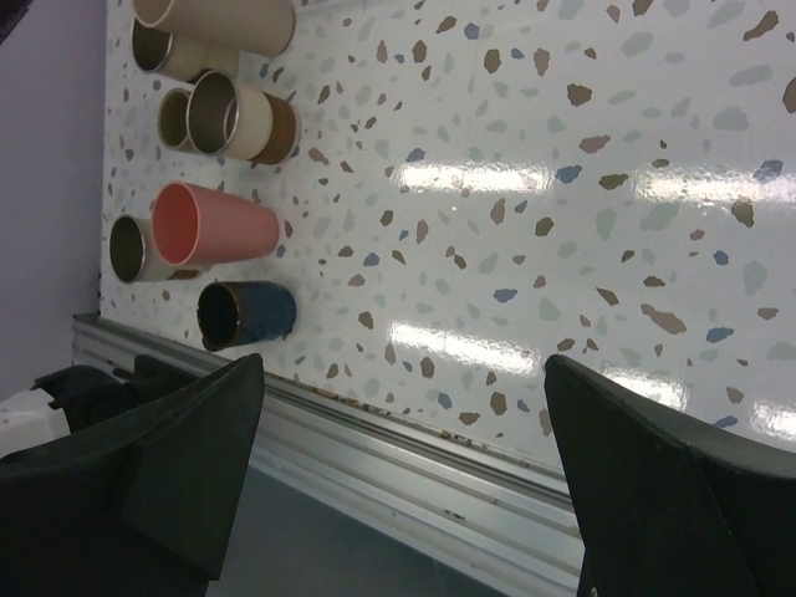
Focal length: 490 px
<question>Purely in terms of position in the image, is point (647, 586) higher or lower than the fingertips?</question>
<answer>lower</answer>
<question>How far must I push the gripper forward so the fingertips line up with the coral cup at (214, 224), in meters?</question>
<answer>0.259</answer>
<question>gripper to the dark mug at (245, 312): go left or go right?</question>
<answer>left</answer>
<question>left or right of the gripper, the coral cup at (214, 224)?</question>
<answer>left</answer>
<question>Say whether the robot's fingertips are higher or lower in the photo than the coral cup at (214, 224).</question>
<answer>lower</answer>
